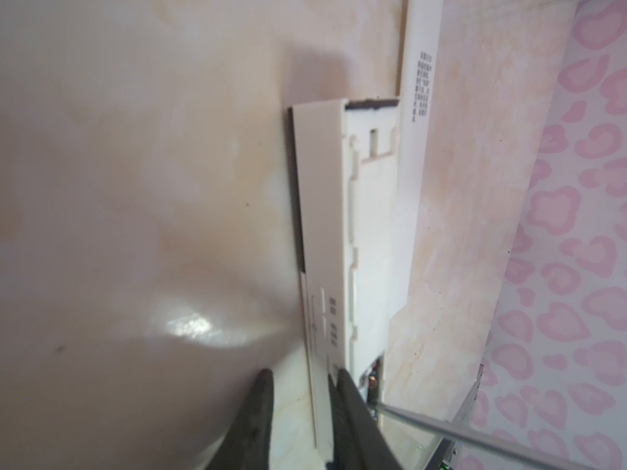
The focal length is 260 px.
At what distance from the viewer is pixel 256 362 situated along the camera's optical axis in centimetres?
9.1

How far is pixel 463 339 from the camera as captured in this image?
14.61 inches

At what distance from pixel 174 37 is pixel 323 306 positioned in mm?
78

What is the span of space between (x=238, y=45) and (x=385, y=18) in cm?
7.0

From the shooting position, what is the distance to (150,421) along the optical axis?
0.220 feet

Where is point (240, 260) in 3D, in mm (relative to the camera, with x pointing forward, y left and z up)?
(77, 22, -7)

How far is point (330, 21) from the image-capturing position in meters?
0.083

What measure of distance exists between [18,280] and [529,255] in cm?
73.4

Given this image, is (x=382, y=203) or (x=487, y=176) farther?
(x=487, y=176)

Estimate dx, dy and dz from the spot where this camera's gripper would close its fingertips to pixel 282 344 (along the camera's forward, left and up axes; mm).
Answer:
(5, 7, 12)

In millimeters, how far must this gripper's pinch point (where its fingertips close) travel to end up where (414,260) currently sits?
115

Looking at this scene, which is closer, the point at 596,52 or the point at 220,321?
the point at 220,321

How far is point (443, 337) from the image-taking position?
285 millimetres

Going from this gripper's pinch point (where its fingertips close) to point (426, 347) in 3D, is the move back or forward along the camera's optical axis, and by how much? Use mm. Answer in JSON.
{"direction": "forward", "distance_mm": 149}

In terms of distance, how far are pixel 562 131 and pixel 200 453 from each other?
736 mm

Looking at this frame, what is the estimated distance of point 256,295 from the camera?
85 millimetres

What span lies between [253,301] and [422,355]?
8.28 inches

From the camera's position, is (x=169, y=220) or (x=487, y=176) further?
(x=487, y=176)

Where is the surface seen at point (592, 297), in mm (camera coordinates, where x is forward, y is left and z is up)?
(519, -523, -109)

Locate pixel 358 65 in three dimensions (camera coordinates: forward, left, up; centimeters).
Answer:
(9.7, -1.6, 5.8)

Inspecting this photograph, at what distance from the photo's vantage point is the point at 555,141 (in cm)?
54.3

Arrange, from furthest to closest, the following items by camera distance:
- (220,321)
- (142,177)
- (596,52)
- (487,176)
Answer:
1. (596,52)
2. (487,176)
3. (220,321)
4. (142,177)

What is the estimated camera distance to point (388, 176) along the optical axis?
0.266 feet

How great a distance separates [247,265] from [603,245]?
0.697 m

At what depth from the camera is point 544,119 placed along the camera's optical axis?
48.1cm

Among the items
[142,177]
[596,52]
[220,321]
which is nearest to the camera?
[142,177]

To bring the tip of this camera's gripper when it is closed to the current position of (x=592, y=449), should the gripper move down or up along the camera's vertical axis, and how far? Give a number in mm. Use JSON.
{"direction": "down", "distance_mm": 328}
